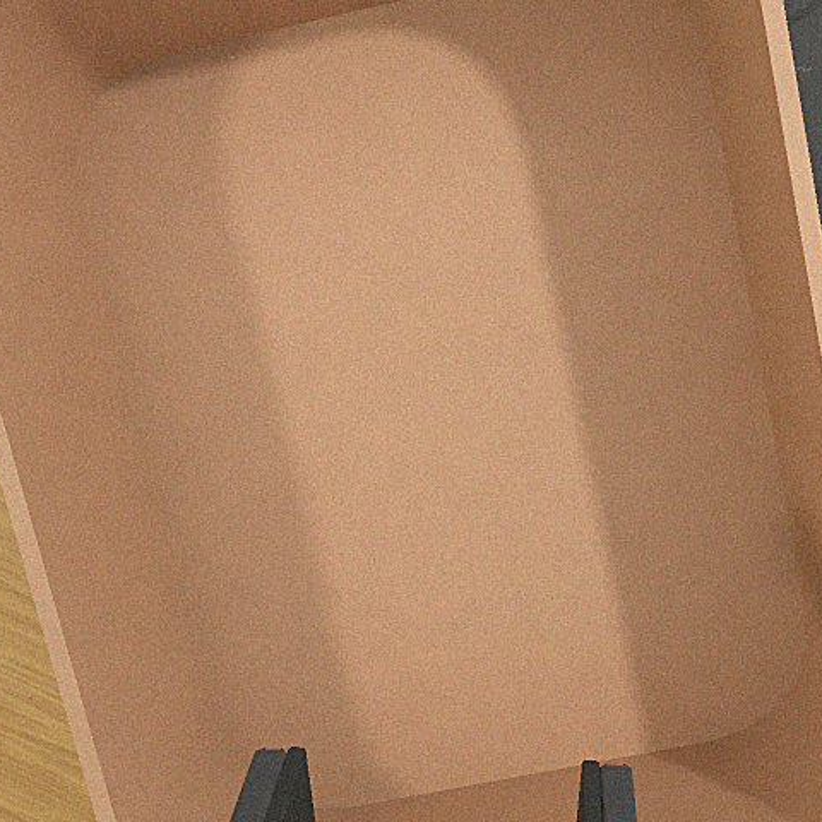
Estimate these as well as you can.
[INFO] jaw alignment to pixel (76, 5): 8.9 centimetres left, then 8.8 centimetres up
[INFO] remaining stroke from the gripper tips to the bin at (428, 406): 12.8 centimetres
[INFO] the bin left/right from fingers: 1.9 centimetres left
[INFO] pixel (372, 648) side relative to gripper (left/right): left
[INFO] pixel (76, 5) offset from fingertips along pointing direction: 12.5 centimetres
